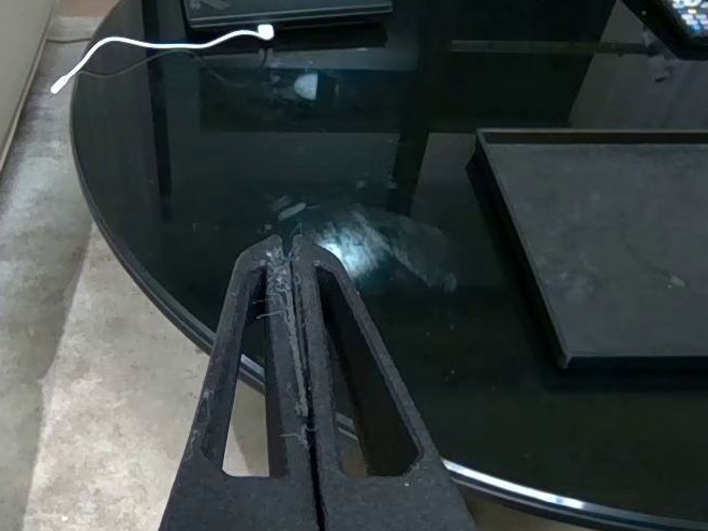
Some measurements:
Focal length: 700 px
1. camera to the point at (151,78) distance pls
0.694 meters.
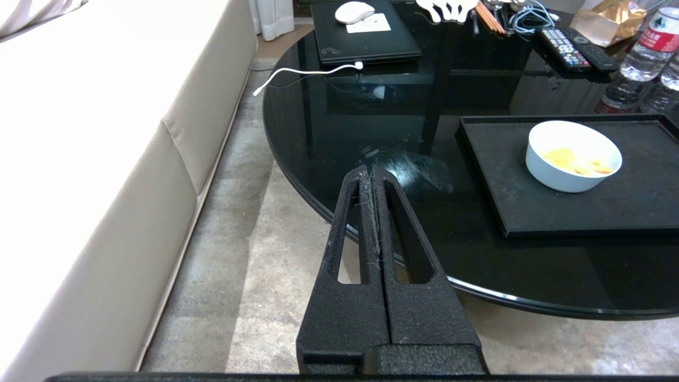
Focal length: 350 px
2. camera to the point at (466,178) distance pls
0.530 meters.
